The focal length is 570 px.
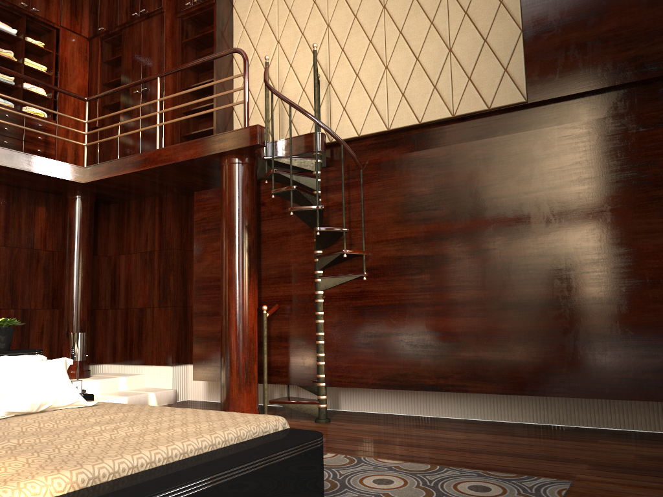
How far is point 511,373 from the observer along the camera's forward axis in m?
3.85

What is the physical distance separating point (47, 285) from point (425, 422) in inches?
161

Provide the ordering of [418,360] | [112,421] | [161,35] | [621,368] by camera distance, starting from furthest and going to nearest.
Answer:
1. [161,35]
2. [418,360]
3. [621,368]
4. [112,421]

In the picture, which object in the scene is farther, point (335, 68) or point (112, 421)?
point (335, 68)

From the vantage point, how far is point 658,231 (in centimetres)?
349

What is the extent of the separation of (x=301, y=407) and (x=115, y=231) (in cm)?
331

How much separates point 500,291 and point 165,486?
282cm

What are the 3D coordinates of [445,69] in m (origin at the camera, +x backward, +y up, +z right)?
(-4.91, 1.53, 0.98)

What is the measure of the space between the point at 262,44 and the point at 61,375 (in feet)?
13.8

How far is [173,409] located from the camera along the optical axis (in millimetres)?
2805

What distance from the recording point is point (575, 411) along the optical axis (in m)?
4.15

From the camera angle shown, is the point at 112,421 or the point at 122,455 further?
the point at 112,421

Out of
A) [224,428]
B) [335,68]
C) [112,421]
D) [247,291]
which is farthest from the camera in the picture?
[335,68]

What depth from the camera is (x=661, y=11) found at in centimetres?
413

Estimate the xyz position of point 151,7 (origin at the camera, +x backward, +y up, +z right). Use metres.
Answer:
(-6.26, 2.63, -1.97)

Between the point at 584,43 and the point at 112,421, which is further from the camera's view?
the point at 584,43

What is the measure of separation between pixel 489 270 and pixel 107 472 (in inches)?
114

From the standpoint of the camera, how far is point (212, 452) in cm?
212

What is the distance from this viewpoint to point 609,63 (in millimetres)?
4271

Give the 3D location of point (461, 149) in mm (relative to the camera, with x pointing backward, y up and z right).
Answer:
(-4182, 719, 950)

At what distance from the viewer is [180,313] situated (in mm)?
6089

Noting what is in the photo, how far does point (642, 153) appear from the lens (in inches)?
141

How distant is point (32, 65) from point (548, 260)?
5.73 metres
